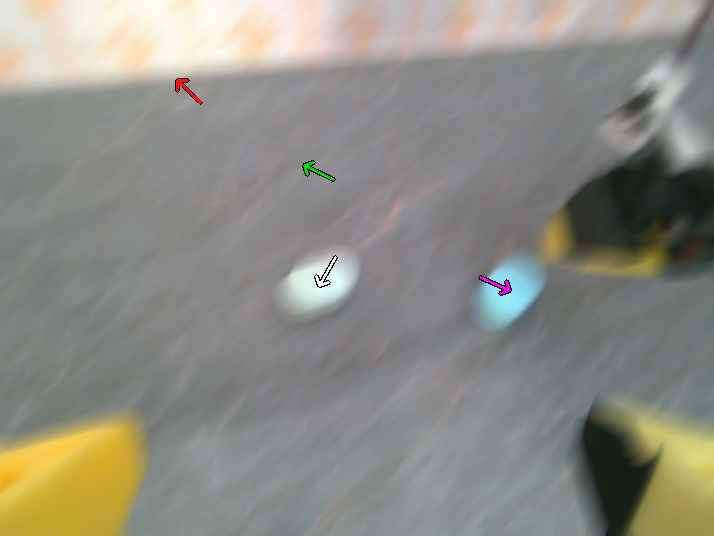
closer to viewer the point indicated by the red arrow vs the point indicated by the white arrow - The point indicated by the white arrow
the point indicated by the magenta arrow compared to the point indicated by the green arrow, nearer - The point indicated by the magenta arrow
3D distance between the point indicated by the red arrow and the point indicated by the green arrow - 22cm
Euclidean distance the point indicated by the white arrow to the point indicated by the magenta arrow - 16cm
